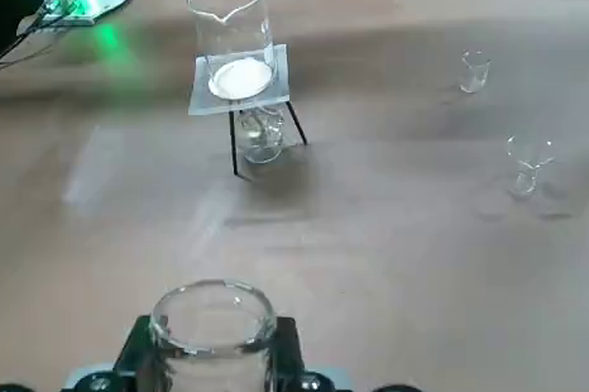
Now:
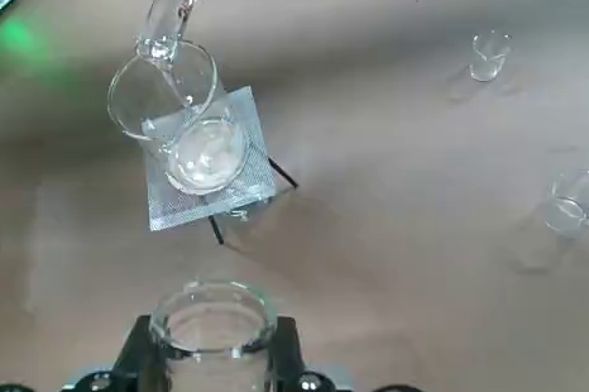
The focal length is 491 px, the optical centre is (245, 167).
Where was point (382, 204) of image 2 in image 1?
[373, 161]
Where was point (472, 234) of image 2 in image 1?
[442, 187]
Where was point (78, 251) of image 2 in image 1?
[117, 168]
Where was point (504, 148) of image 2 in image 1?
[479, 135]
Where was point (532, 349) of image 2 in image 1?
[479, 269]
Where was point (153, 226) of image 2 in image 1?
[191, 114]
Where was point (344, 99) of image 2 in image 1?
[357, 93]
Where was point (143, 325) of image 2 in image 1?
on the gripper
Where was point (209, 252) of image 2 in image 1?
[224, 178]
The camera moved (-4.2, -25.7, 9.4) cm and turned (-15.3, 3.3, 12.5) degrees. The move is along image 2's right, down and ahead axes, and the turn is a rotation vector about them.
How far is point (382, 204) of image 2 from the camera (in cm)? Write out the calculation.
Same point in image 1: (373, 161)
Lens distortion: small
With the camera's turn undone = (373, 161) rotated by (15.3, -3.3, -12.5) degrees = (329, 2)
Shift in y = 2 - 204 = -202 px
Pixels from centre = 2 - 167 = -165 px
Depth = (focal length · move down - pixels from centre · move ahead) / shift = (491 · (-25.7) - (-165) · 9.4) / (-202) = (-12618.7 - (-1551)) / (-202) = -11067.7 / (-202) = 54.8 cm
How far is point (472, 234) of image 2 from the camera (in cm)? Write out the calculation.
Same point in image 1: (442, 187)
Lens distortion: small
With the camera's turn undone = (442, 187) rotated by (15.3, -3.3, -12.5) degrees = (402, 15)
Shift in y = 15 - 234 = -219 px
Pixels from centre = 15 - 167 = -152 px
Depth = (focal length · move down - pixels from centre · move ahead) / shift = (491 · (-25.7) - (-152) · 9.4) / (-219) = (-12618.7 - (-1428.8)) / (-219) = -11189.9 / (-219) = 51.1 cm
